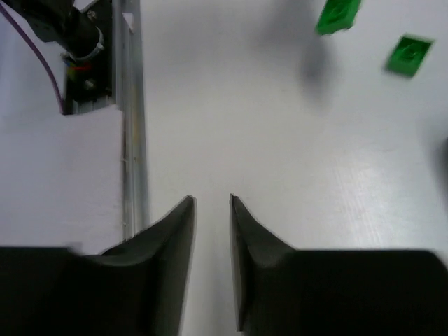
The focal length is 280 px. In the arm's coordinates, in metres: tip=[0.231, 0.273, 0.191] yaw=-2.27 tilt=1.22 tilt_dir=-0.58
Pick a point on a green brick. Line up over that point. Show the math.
Green brick: at (408, 55)
Going straight down, the gripper lands at: (265, 233)
Gap right in the image ≈ 0.168 m
Gap up in the image ≈ 0.181 m
Image right, in the arm's axes = (cos(yaw), sin(yaw)) = (cos(-2.27), sin(-2.27)) = (-0.644, -0.765)
Image up, in the arm's axes = (-sin(yaw), cos(yaw)) = (0.765, -0.644)
Move = gap right · image right + gap up · image up = 0.168 · (-0.644, -0.765) + 0.181 · (0.765, -0.644) = (0.030, -0.245) m
Goal = tip + move = (0.231, 0.273) + (0.030, -0.245) = (0.261, 0.028) m
Distance to move = √(0.030² + (-0.245)²) = 0.247 m
Lined up before moving (within 0.02 m)? 0.247 ≥ 0.02, so no
